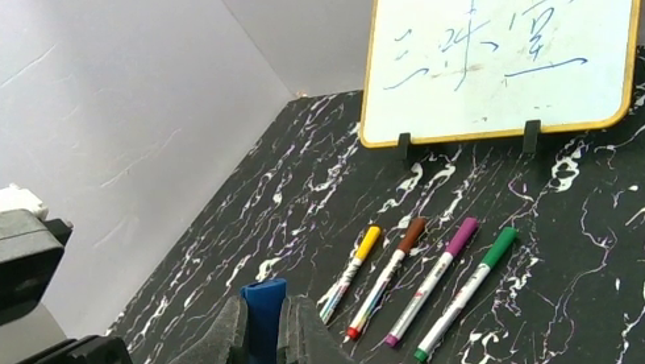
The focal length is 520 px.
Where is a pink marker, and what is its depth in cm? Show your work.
Location: (471, 223)
Edges: (387, 344), (474, 219)
Apparent size = √((474 - 387)² + (344 - 219)²) = 152 px
Physical size ≈ 14.3 cm
Distance from the camera = focal length · physical size / apparent size = 520 · 14.3 / 152 = 48.9 cm
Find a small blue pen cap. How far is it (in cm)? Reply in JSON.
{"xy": [263, 296], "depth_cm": 14.4}
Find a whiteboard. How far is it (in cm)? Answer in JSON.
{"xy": [510, 32], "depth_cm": 51.4}
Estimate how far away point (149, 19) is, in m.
0.806
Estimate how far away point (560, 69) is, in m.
0.473
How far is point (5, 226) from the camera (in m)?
0.182
